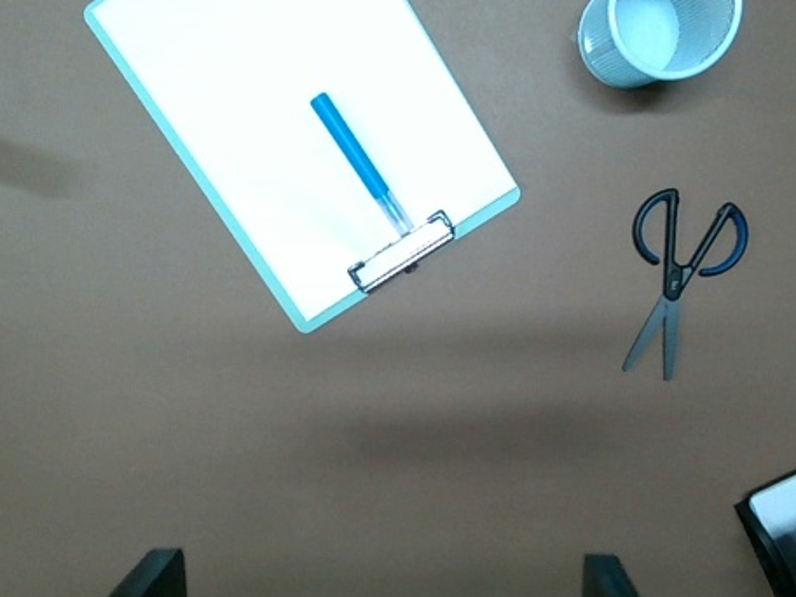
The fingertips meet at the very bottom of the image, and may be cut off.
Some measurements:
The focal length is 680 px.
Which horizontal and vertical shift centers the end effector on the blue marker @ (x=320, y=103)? 7.6 centimetres left, 19.1 centimetres up
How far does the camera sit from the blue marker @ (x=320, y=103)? 53.2 centimetres
